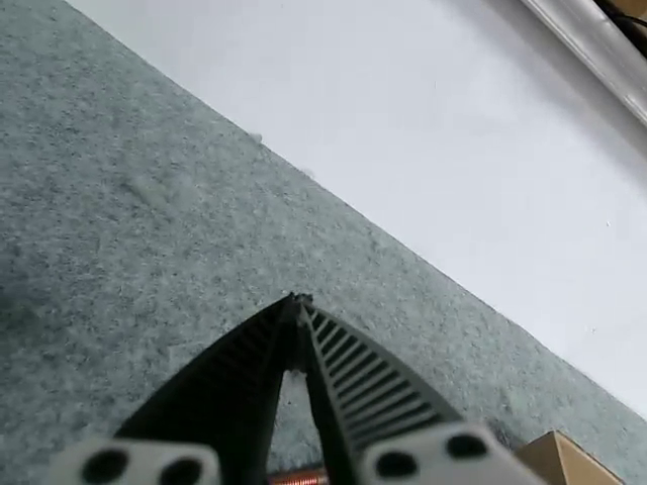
Distance of the spot at 585,326 from the lens, in centimetres?
The estimated depth of the spot at 585,326 from the camera is 58 cm.

Distance of the spot at 150,421 from the lens, in centimetres?
The estimated depth of the spot at 150,421 from the camera is 9 cm.

Distance of the spot at 53,184 from the lens, in centimetres?
The estimated depth of the spot at 53,184 from the camera is 26 cm.

Distance of the spot at 461,278 from the lens, in centimetres?
The estimated depth of the spot at 461,278 from the camera is 55 cm.

